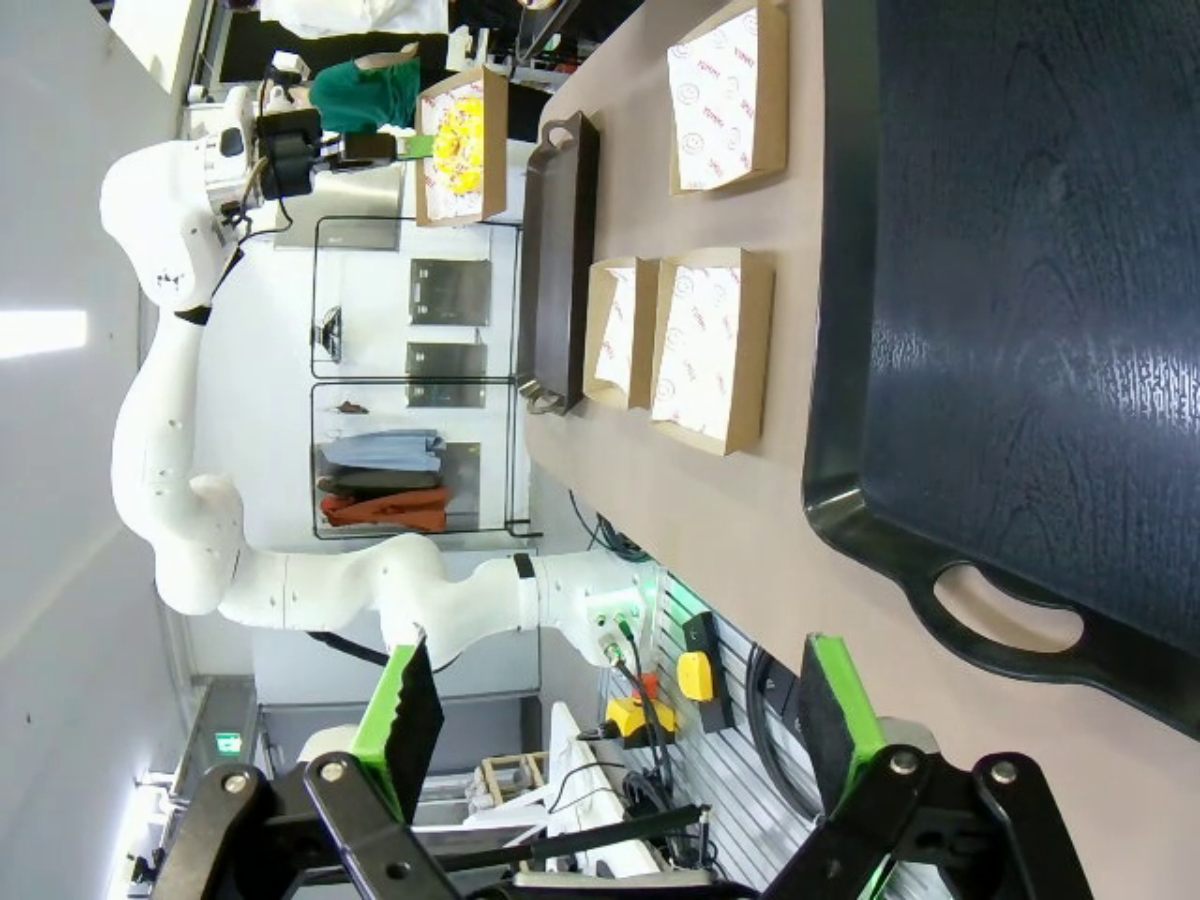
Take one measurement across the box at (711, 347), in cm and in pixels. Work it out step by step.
Actual size ~ 14.9 cm
Endpoints: (704, 450), (718, 248)
Size in the image = sqrt((718 - 704)**2 + (450 - 248)**2) = 202 px
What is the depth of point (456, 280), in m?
3.992
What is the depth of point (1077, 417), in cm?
22.9
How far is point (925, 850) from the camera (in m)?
0.084
